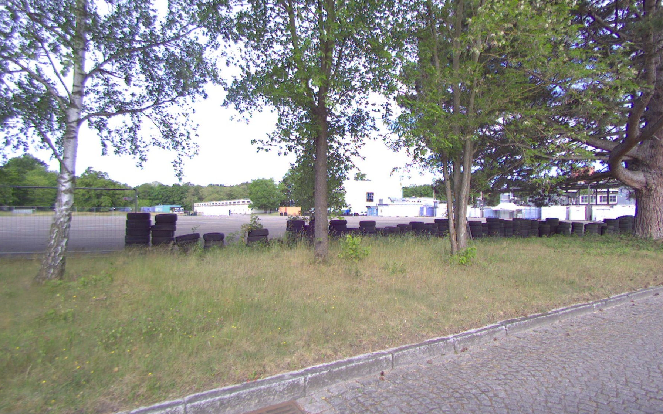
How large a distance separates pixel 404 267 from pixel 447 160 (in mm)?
3551

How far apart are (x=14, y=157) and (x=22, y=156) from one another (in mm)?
117

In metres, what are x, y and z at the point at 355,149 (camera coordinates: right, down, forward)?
(0.62, -1.41, 9.27)

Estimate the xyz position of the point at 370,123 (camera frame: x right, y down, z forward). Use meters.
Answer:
(0.91, -1.89, 8.54)

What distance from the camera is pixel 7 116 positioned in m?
6.36

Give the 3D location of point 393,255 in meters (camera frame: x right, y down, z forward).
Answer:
(1.51, 1.14, 8.87)

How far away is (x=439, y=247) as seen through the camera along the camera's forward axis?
9.59 metres

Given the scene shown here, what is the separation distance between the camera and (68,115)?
6053mm

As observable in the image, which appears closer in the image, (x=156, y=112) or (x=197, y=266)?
(x=197, y=266)

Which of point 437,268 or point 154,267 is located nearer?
point 154,267

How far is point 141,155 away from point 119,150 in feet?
3.78

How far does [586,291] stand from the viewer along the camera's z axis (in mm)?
6430

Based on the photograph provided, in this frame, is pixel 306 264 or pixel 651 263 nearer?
pixel 306 264

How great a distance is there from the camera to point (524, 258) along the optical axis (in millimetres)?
8800

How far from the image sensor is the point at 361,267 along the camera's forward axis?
24.3ft

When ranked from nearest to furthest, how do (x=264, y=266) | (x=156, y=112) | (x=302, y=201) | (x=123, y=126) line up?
(x=264, y=266)
(x=123, y=126)
(x=156, y=112)
(x=302, y=201)

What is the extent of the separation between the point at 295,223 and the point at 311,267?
463cm

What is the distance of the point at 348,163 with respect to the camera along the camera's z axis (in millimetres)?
9564

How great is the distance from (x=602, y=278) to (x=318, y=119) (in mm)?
6510

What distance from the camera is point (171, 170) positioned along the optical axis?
8026 millimetres

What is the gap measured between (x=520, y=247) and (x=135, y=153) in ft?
34.1

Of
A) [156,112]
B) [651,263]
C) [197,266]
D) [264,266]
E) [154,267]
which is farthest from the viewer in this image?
[651,263]

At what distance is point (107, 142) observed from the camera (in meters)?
7.42
